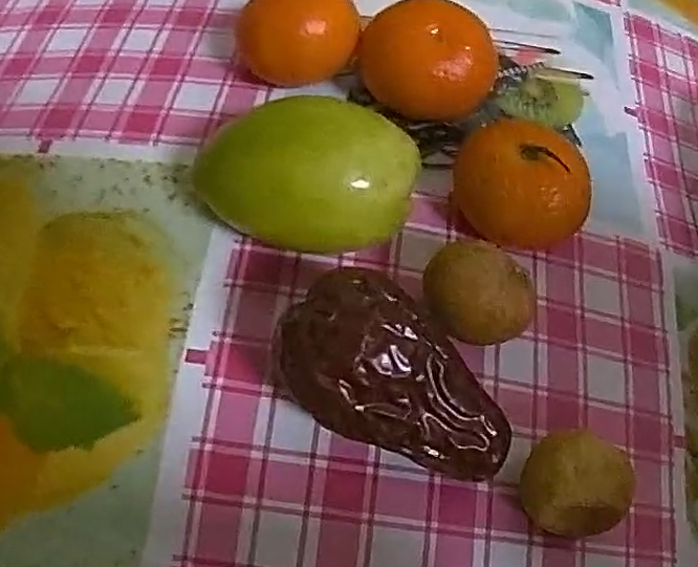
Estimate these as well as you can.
Q: Tell me how far into the scene point 324,25 sits, measured from the camera.
A: 357 millimetres
B: 738 millimetres
C: 173 millimetres
A: C
Q: If I'm looking through this camera, how far away is point 487,330?
A: 231 millimetres
B: 375 millimetres
C: 142 millimetres
A: C
Q: Between point 144,373 and point 431,56, which is further from where the shot was taken?
A: point 431,56
B: point 144,373
A: A
Q: Please tell me the depth of point 470,564 as seen from the camera.
A: 130 millimetres
B: 400 millimetres
C: 228 millimetres
A: A
Q: From the camera, how far is point 322,270?
A: 161 millimetres
B: 98 millimetres
C: 59 millimetres
A: A
Q: Point 487,330 to point 431,56, how far?
A: 57 millimetres
B: 162 millimetres
C: 114 millimetres
D: 81 millimetres
A: D
Q: Is point 63,138 less than 300 millimetres out from the lens?
A: Yes
B: No
A: A
